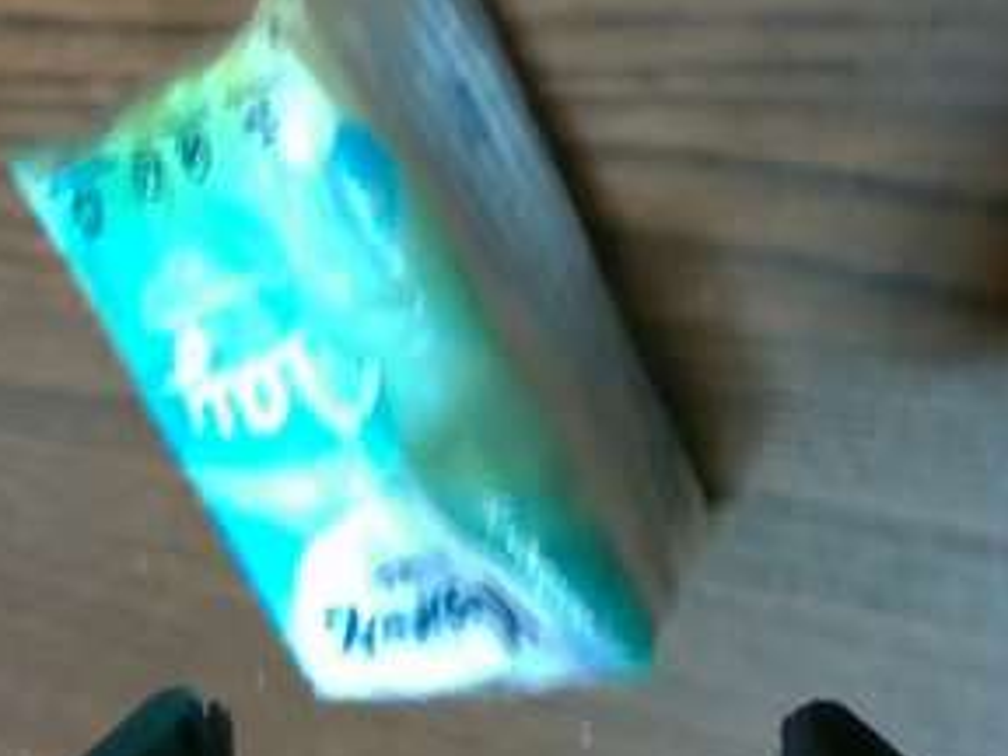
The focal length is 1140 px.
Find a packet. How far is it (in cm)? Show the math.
Location: (383, 344)
Edge pixels: (228, 39), (578, 681)
Size in pixels = sqrt((578 - 228)**2 + (681 - 39)**2) = 731 px
Real size ~ 7.0 cm
Distance from the camera = focal length * real size / size in pixels = 1140 * 7.0 / 731 = 10.9 cm
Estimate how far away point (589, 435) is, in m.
0.114
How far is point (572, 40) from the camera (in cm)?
11.5
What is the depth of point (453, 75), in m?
0.109
